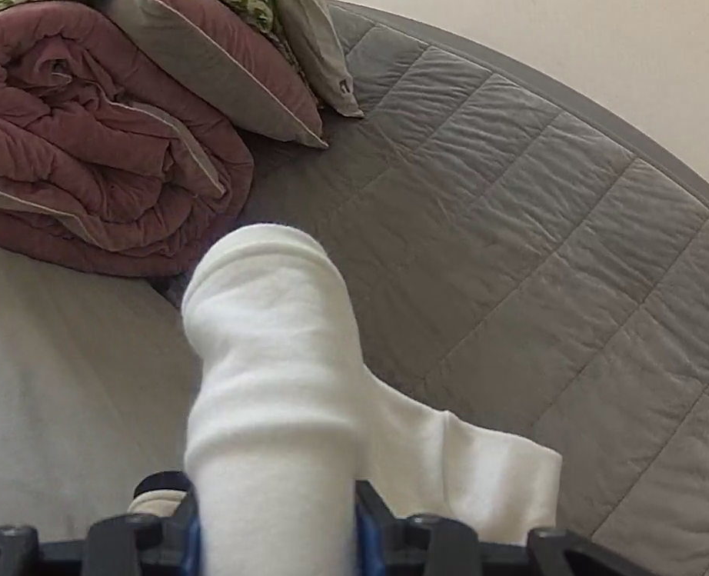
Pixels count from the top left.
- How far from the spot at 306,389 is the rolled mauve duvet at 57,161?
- ~60 cm
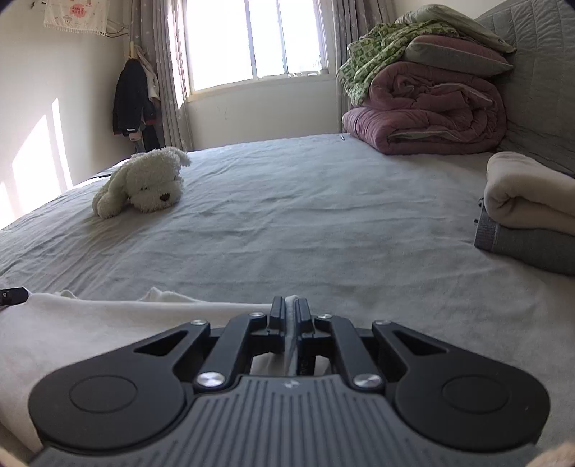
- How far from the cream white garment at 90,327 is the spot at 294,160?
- ~69 cm
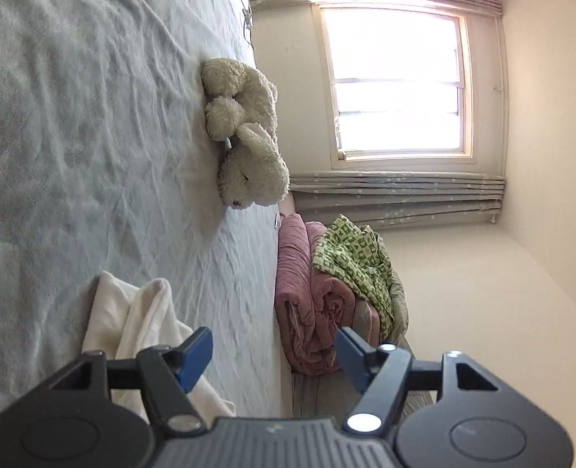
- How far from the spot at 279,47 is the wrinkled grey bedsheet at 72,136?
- ~236 cm
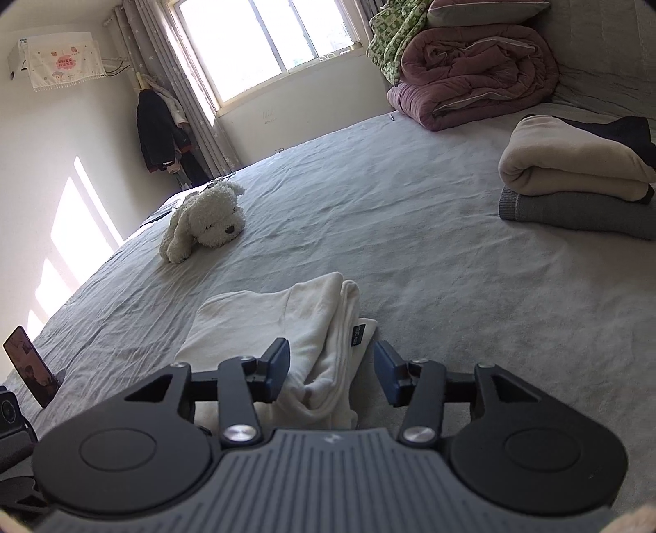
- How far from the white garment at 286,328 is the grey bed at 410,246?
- ~20 cm
